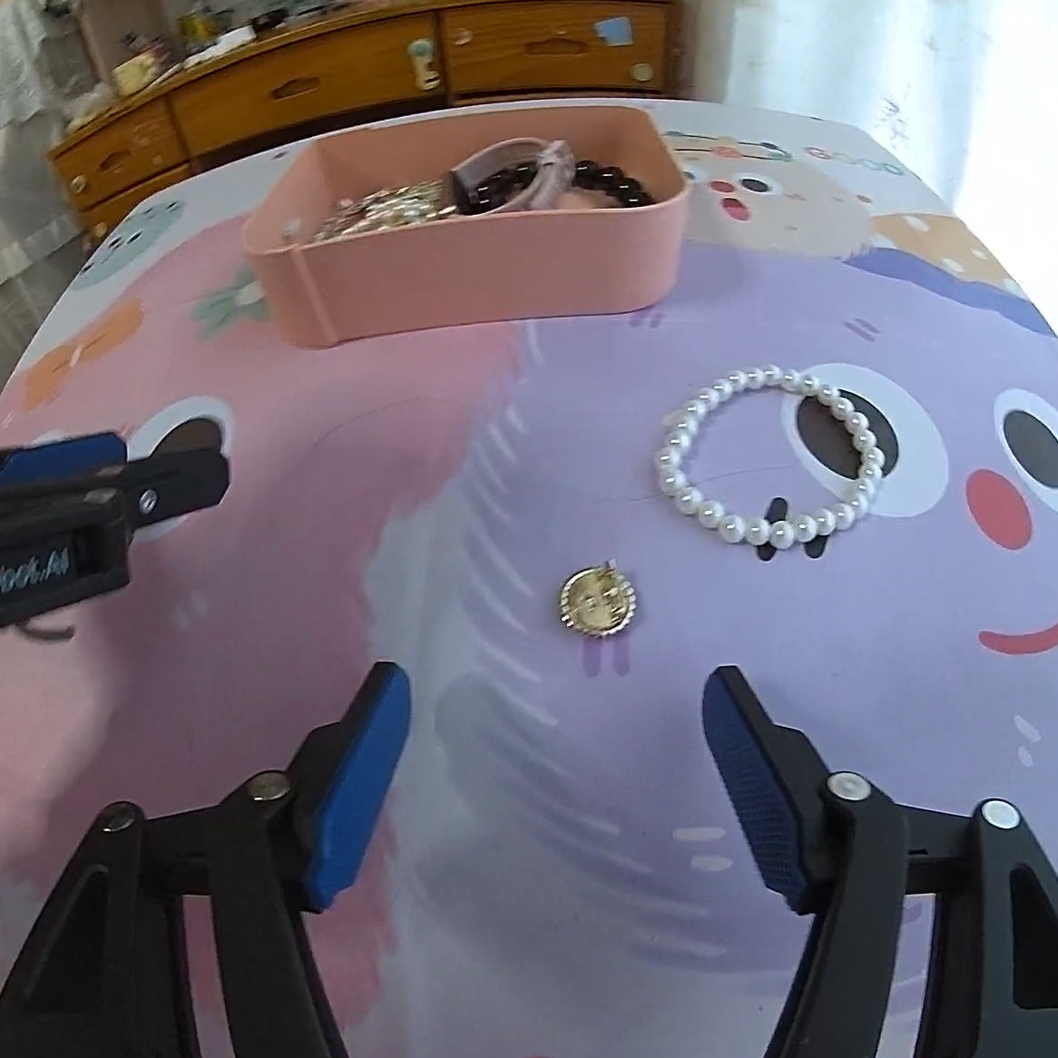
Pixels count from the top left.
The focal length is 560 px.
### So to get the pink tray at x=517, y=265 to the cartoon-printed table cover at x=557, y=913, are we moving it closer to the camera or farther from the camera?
Closer.

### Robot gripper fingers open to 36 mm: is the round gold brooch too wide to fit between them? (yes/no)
No.

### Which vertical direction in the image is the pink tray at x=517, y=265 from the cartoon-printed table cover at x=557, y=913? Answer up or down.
Up.

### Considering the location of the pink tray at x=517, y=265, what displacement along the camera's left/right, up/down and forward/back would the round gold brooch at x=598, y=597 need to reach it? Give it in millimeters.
24 mm to the left, 112 mm up and 36 mm forward.

